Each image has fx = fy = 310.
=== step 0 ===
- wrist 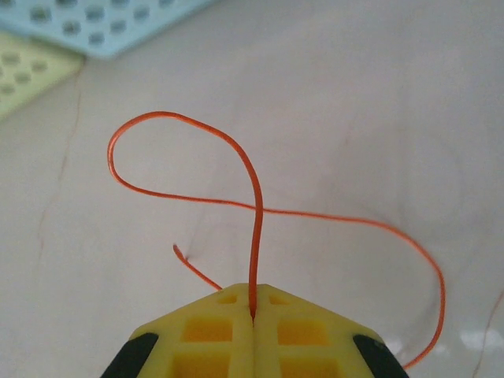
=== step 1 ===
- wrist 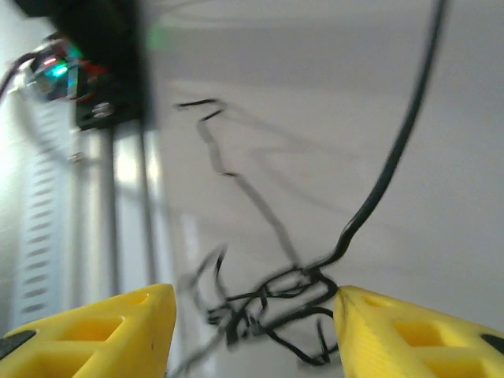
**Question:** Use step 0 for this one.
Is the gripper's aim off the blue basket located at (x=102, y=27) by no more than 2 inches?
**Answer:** Nope.

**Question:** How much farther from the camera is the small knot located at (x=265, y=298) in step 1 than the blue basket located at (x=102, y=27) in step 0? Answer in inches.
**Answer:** 2.2

